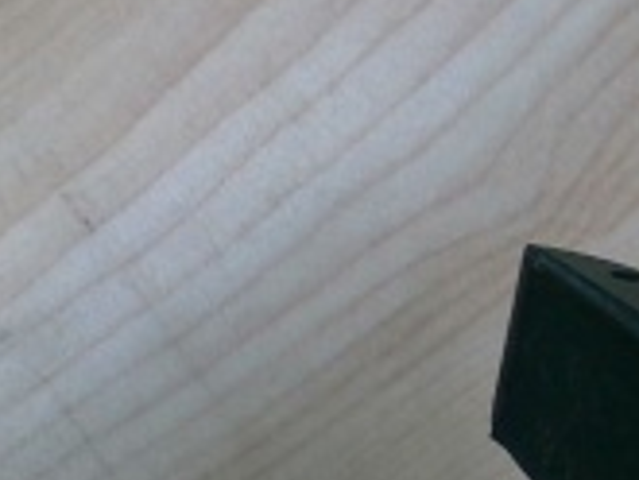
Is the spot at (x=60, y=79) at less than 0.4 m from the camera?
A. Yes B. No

A

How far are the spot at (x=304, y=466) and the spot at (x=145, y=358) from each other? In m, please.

0.032 m

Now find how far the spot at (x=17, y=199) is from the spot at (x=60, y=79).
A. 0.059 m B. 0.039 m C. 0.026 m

C

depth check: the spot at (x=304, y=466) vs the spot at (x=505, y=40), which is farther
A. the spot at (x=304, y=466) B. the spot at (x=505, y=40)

B

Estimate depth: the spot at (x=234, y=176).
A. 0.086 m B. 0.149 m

B

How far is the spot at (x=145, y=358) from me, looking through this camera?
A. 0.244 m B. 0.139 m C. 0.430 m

B

